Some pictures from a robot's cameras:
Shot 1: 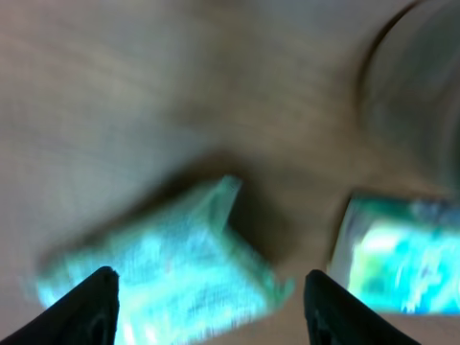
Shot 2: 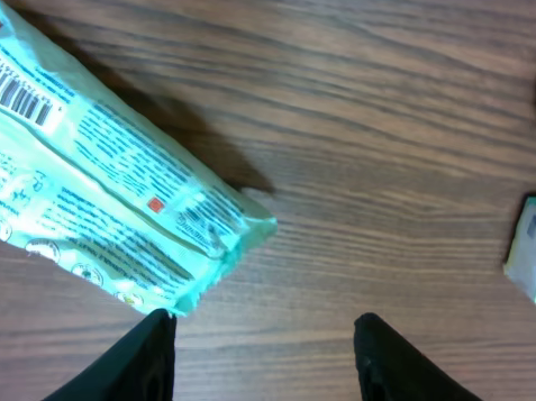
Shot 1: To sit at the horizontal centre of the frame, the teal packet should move left.
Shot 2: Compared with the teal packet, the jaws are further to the right in the image.
